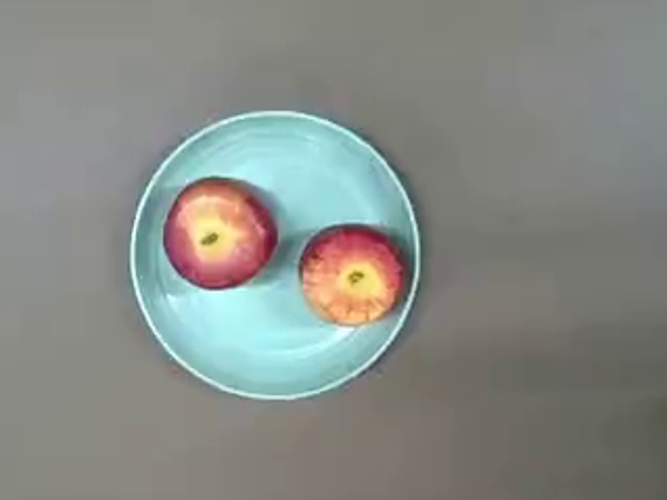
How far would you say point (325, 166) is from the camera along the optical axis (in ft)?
1.879

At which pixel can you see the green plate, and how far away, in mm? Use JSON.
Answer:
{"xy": [277, 367], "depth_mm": 577}

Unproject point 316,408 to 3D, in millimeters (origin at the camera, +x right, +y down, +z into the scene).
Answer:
(-13, 117, 593)

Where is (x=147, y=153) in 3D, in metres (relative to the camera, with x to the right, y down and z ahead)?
(-0.134, -0.068, 0.577)

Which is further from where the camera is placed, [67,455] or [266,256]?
[67,455]

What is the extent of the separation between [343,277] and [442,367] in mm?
122

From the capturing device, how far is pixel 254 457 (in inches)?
23.37

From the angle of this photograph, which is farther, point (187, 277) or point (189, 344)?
point (189, 344)

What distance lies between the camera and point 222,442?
592 millimetres

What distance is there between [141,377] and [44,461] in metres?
0.100

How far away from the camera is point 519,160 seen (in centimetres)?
58.8

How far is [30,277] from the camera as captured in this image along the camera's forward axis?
579 mm

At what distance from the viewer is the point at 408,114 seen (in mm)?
583

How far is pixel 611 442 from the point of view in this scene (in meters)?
0.603

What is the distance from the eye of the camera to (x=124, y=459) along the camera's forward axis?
1.935ft

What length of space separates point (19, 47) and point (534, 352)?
1.406ft

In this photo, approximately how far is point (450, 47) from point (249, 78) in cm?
14.1
